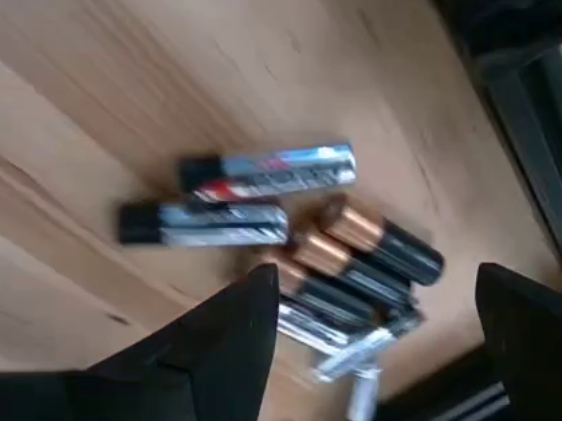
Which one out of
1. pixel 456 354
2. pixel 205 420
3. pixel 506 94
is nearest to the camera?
pixel 205 420

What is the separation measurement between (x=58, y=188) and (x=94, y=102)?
0.096ft

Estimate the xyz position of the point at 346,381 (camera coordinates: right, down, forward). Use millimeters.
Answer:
(30, 77, 194)

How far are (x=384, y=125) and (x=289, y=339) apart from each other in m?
0.096

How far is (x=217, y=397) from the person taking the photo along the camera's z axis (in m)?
0.069

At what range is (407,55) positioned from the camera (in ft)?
0.388

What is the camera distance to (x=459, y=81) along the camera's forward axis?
0.123 metres

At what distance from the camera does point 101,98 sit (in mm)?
121

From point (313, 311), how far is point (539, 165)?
0.089 meters

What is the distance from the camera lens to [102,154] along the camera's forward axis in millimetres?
130

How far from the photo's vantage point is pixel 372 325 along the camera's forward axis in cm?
15.8

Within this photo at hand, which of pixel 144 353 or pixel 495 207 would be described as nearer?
pixel 144 353

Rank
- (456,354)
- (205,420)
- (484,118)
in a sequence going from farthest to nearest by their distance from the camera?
1. (456,354)
2. (484,118)
3. (205,420)

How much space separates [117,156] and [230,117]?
0.034 meters

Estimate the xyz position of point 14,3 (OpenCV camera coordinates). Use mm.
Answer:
(-61, -48, 108)

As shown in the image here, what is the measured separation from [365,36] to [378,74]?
0.011 m

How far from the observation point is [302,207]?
0.455 ft

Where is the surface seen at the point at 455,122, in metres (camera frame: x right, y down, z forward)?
(0.055, -0.028, 0.130)

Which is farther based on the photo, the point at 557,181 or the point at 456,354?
the point at 456,354

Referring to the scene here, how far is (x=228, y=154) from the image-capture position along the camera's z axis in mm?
131

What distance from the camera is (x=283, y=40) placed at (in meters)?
0.115

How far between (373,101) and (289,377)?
124 mm

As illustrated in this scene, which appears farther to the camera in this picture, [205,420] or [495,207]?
[495,207]
